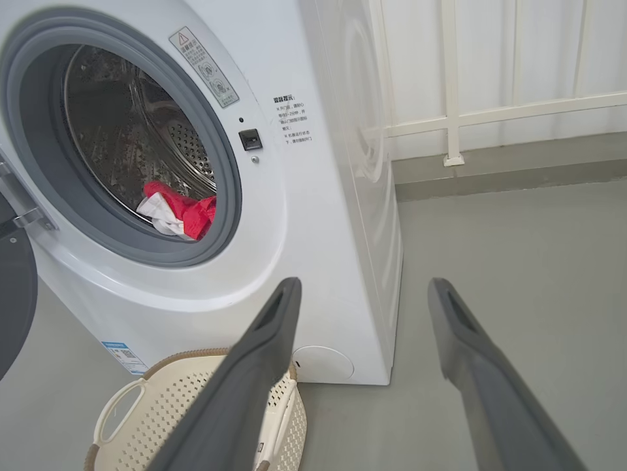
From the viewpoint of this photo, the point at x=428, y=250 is 88.8 centimeters away.
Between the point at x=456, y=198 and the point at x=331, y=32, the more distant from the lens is the point at x=456, y=198.
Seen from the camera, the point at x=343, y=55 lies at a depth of 40.2 centimeters.
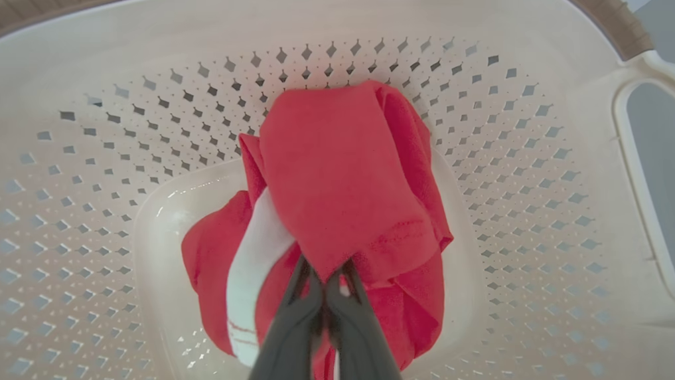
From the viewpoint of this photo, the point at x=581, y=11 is 14.5 centimeters away.
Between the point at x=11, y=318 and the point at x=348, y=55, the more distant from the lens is the point at x=348, y=55.
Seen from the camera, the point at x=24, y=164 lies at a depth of 14.2 centimeters.
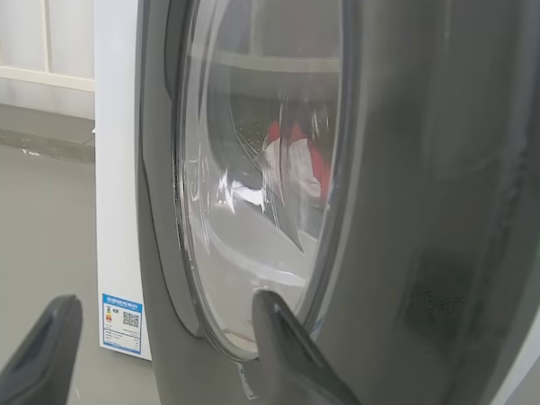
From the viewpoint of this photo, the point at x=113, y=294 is 59.8 centimeters away.
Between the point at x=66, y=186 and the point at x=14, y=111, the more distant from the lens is the point at x=14, y=111.
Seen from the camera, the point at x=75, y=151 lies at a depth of 114.9 centimeters.
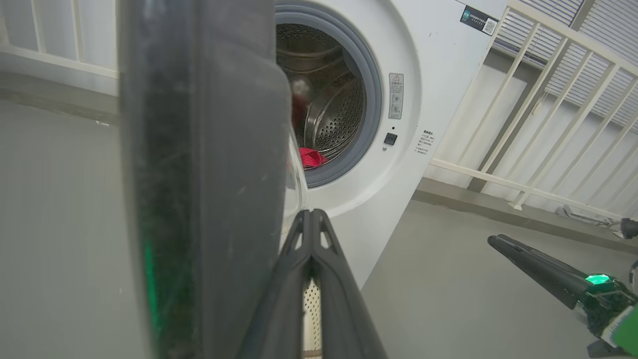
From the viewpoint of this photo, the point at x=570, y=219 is 153.0 centimeters away.
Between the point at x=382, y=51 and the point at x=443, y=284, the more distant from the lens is the point at x=443, y=284.
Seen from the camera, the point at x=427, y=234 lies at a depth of 117.9 centimeters.
